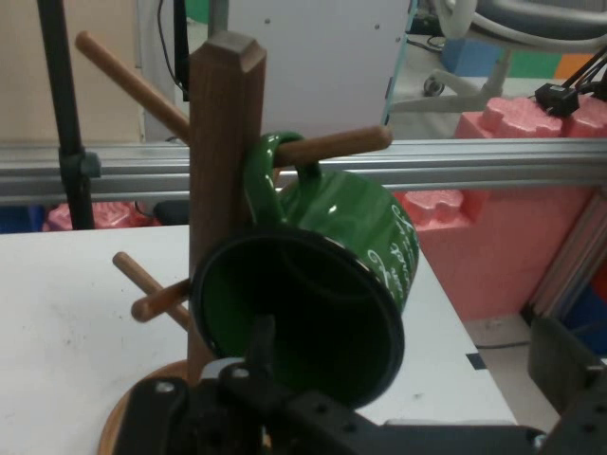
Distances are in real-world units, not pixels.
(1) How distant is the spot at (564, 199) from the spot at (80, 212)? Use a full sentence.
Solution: The Euclidean distance from the spot at (80, 212) to the spot at (564, 199) measures 92 cm.
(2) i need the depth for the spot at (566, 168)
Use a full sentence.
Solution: The spot at (566, 168) appears at a camera distance of 100 cm.
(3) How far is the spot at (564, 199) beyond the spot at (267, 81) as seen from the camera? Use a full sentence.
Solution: The extra depth of the spot at (564, 199) over the spot at (267, 81) is 17 cm.
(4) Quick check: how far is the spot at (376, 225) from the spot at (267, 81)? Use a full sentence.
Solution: The distance separating the spot at (376, 225) and the spot at (267, 81) is roughly 79 cm.
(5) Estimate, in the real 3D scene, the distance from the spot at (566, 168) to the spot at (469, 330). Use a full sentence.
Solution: The estimated distance from the spot at (469, 330) to the spot at (566, 168) is 50 cm.
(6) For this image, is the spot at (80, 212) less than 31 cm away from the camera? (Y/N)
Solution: N.
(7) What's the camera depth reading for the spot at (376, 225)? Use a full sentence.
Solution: The spot at (376, 225) sits 24 cm from the camera.
